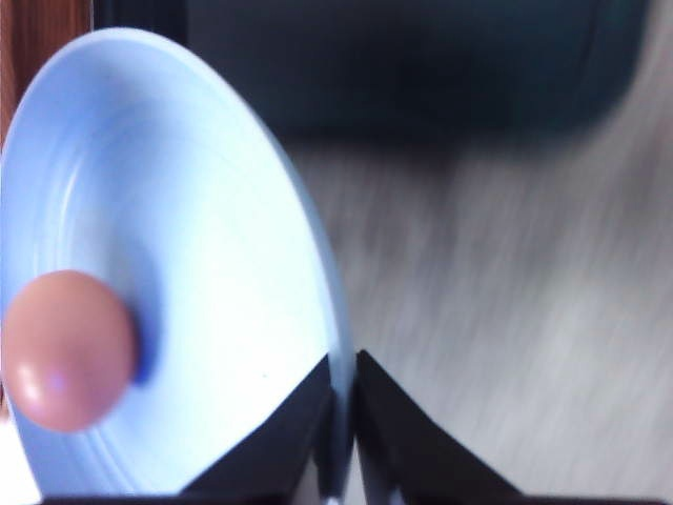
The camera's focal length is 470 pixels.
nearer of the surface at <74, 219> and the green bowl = no green bowl in view
